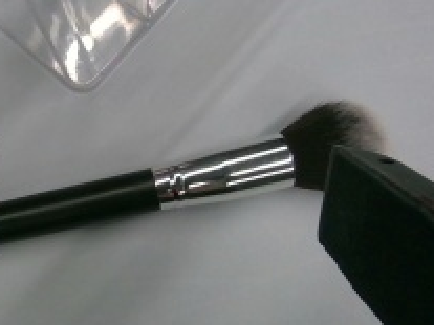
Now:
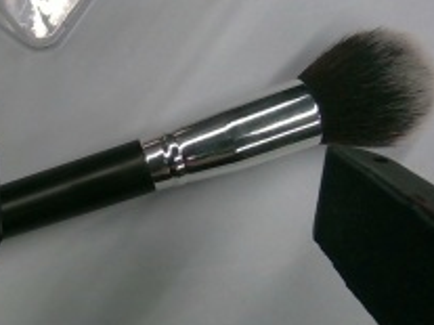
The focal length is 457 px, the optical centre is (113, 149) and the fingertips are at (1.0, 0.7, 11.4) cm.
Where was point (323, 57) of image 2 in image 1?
[301, 119]
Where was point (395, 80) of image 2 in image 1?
[352, 140]
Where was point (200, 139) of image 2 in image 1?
[199, 172]
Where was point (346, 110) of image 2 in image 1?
[314, 160]
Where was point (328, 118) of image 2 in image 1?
[299, 166]
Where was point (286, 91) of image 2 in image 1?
[269, 142]
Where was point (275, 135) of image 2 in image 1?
[258, 175]
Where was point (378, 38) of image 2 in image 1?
[341, 108]
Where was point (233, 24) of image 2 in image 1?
[234, 86]
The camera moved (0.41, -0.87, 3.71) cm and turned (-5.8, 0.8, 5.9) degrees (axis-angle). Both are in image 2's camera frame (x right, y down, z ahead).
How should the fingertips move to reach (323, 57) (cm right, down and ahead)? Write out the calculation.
In image 1: (301, 119)
Lens distortion: small
Without the rotation = (301, 119) rotated by (5.8, -0.8, -5.9) degrees = (290, 53)
Shift in x = 290 − 323 = -33 px
Pixels from centre = 290 − 113 = 177 px
Depth = (focal length × move right − pixels from centre × move ahead) / shift = (457 × 0.41 − 177 × 3.71) / (-33) = (187.37 − 656.67) / (-33) = -469.3 / (-33) = 14.2 cm
Right of the camera = (x − centre x) × depth / focal length = (323 − 113) × 14.2 / 457 = 6.5 cm
Down from the camera = (y − centre y) × depth / focal length = (57 − 149) × 14.2 / 457 = -2.9 cm
From the fingertips = (right, down, depth) − fingertips = (6.5, -2.9, 14.2) − (1.0, 0.7, 11.4) = (5.5, -3.6, 2.8) cm
Between the fingers? no
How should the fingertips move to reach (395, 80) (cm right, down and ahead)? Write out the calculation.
In image 1: (352, 140)
Lens distortion: small
Without the rotation = (352, 140) rotated by (5.8, -0.8, -5.9) degrees = (342, 69)
Shift in x = 342 − 395 = -53 px
Pixels from centre = 342 − 113 = 229 px
Depth = (focal length × move right − pixels from centre × move ahead) / shift = (457 × 0.41 − 229 × 3.71) / (-53) = (187.37 − 849.59) / (-53) = -662.22 / (-53) = 12.5 cm
Right of the camera = (x − centre x) × depth / focal length = (395 − 113) × 12.5 / 457 = 7.7 cm
Down from the camera = (y − centre y) × depth / focal length = (80 − 149) × 12.5 / 457 = -1.9 cm
From the fingertips = (right, down, depth) − fingertips = (7.7, -1.9, 12.5) − (1.0, 0.7, 11.4) = (6.7, -2.6, 1.1) cm
Between the fingers? no
